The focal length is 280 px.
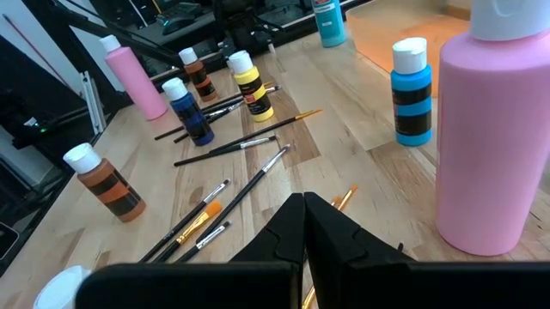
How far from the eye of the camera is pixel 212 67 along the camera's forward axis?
685 millimetres

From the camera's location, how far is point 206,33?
98.6cm

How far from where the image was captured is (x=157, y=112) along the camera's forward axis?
56.6cm

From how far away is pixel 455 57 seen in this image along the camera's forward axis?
0.126m

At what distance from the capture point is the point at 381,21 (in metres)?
0.508

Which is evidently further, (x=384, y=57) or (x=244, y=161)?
(x=384, y=57)

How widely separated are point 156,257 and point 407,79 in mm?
290

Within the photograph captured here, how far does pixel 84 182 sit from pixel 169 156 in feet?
0.461

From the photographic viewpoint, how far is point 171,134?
1.596 feet

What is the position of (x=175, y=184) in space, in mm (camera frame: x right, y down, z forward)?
(-137, 39, 363)

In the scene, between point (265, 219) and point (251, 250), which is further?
point (265, 219)

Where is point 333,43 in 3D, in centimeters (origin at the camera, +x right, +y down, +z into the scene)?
(10.7, -22.4, 56.1)

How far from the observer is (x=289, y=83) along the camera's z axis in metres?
0.493

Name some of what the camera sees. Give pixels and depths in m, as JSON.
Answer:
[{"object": "tall pink white-capped bottle", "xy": [491, 129], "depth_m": 0.128}]

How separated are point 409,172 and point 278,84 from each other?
31.1 cm

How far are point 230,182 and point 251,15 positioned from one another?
18.73 inches

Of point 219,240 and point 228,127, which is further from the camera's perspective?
point 228,127

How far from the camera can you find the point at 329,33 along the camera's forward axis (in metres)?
0.551
